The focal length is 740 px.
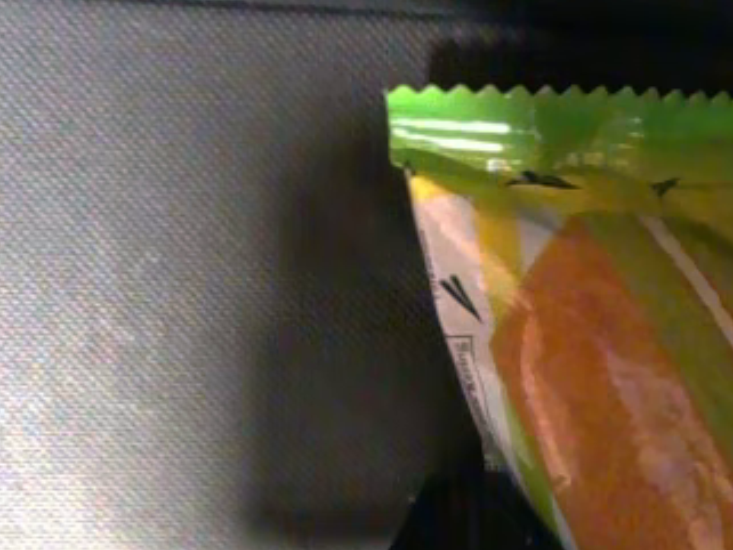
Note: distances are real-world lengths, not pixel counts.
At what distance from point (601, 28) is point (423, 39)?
2.2 cm

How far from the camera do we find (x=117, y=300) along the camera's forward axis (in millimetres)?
100

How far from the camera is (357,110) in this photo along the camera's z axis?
0.313ft

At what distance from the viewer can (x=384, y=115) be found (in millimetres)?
95

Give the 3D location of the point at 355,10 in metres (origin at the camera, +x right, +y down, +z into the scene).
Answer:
(-0.001, -0.033, 0.092)

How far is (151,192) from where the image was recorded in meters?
0.098

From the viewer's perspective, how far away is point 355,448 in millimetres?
102

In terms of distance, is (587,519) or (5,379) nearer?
(587,519)

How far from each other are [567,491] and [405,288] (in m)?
0.033

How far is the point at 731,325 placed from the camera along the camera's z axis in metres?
0.079

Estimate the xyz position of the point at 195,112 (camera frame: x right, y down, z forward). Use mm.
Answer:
(-21, -21, 96)

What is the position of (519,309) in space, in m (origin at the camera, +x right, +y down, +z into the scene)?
(0.017, 0.004, 0.082)

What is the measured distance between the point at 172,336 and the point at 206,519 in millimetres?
26

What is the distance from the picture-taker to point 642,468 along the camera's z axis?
0.077m

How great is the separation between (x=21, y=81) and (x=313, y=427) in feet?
0.188

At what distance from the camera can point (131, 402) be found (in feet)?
0.335

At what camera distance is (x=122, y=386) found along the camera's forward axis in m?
0.102

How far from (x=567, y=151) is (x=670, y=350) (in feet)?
0.083

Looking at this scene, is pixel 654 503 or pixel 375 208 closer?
pixel 654 503

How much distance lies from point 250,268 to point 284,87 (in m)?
0.024

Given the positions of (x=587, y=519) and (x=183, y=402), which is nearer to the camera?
(x=587, y=519)
